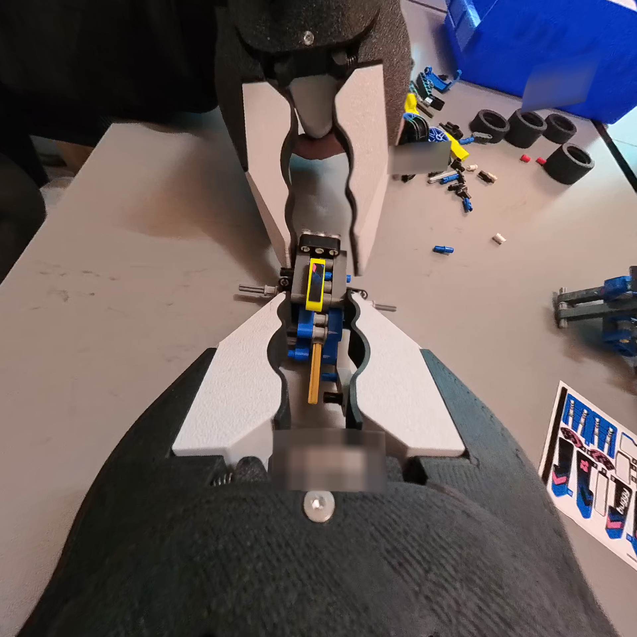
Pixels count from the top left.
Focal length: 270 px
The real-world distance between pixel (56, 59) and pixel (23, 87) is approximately 3 centimeters.
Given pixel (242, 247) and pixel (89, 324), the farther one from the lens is pixel (242, 247).
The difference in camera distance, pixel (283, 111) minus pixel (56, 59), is -4 centimeters.
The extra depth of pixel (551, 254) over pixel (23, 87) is 7 centimeters.
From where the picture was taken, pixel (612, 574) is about 15 centimeters away.
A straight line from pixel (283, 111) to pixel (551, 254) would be 28 centimeters long.
